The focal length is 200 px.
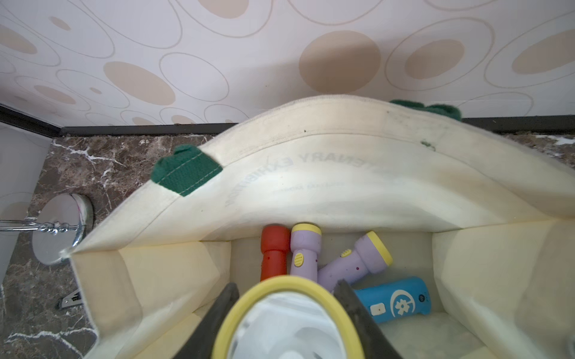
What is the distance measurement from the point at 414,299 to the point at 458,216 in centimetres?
11.9

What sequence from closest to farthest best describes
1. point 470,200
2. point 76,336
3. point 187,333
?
1. point 470,200
2. point 187,333
3. point 76,336

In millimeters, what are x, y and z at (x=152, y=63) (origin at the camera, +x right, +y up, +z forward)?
(-198, 158, 297)

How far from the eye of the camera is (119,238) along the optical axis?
0.479ft

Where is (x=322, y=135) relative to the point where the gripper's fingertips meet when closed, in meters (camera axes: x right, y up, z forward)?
(0.028, 0.081, 0.060)

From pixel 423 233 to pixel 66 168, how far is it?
0.766 metres

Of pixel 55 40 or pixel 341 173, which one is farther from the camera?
pixel 55 40

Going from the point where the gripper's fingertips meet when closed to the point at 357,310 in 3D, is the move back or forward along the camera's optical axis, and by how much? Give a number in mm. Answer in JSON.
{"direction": "back", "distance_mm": 22}

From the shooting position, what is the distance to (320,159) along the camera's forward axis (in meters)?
0.178

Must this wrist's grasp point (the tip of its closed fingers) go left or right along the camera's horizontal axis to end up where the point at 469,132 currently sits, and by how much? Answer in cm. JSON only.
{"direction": "right", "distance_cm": 9.0}

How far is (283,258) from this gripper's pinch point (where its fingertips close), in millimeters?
191

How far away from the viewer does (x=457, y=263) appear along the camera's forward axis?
189 mm

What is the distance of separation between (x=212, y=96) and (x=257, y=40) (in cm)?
15.1

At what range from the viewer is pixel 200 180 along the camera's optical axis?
158mm

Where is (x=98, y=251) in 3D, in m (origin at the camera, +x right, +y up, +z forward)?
(-0.131, -0.048, 0.140)

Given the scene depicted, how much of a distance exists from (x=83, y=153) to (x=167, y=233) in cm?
50.1

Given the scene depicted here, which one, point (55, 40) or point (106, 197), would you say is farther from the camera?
point (106, 197)

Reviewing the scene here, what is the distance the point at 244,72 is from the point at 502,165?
29.3 centimetres

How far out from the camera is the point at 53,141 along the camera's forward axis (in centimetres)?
52.5

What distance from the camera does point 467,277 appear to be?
0.172 meters

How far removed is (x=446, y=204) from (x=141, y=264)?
26.0 centimetres

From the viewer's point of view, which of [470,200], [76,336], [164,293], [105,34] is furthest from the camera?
[76,336]

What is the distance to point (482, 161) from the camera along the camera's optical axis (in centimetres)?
10.7

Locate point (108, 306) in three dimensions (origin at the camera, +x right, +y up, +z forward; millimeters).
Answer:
(-113, -77, 128)

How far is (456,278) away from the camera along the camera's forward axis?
7.27 inches

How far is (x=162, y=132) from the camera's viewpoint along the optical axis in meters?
0.459

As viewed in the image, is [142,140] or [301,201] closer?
[301,201]
